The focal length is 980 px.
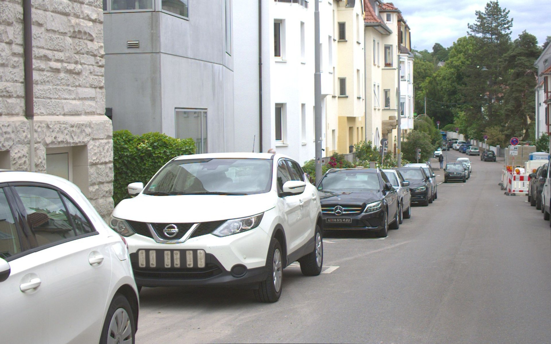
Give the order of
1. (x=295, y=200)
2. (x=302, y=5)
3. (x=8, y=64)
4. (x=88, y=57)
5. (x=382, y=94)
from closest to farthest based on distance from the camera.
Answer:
(x=295, y=200) → (x=8, y=64) → (x=88, y=57) → (x=302, y=5) → (x=382, y=94)

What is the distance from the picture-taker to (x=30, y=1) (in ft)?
43.1

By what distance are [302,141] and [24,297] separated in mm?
32885

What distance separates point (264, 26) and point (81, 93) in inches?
864

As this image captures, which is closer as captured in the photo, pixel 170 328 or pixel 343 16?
pixel 170 328

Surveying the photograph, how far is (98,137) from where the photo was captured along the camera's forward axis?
1511 cm

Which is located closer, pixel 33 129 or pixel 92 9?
pixel 33 129

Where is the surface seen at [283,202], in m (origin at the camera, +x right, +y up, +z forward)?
(0.10, -0.37, 10.65)

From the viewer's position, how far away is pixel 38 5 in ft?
43.4

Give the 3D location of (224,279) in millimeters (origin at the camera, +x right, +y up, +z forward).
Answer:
(-474, -1073, 9532)

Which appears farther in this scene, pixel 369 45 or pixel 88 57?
pixel 369 45

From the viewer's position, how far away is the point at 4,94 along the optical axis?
40.7 ft

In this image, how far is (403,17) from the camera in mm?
75141

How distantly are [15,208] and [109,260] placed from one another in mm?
919

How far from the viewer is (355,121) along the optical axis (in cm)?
5699

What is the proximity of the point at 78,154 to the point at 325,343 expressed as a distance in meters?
7.87

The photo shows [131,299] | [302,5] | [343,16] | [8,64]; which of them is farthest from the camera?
[343,16]

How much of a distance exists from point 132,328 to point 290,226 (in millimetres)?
4346

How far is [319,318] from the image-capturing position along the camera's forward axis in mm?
9466

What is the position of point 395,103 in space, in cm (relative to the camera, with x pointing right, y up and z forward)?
(912, 484, 7387)

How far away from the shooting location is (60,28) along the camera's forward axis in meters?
14.0

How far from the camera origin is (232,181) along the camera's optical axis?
1288cm

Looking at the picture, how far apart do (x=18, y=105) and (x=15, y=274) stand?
8592 mm
